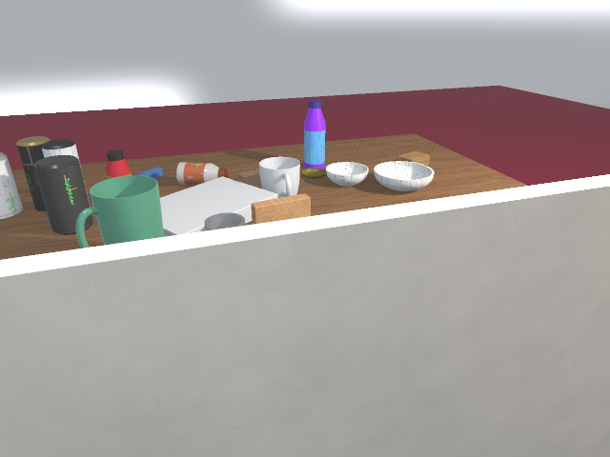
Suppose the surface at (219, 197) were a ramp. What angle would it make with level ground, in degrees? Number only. 0
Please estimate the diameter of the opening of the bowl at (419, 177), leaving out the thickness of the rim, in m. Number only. 0.115
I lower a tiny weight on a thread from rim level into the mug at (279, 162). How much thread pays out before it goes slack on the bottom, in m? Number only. 0.063
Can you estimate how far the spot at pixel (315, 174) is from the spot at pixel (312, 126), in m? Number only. 0.109
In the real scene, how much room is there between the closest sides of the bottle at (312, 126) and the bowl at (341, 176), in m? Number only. 0.056
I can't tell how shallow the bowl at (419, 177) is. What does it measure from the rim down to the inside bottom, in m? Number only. 0.030
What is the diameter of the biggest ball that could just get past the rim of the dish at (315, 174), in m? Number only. 0.054
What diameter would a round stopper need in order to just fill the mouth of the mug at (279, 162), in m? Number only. 0.079
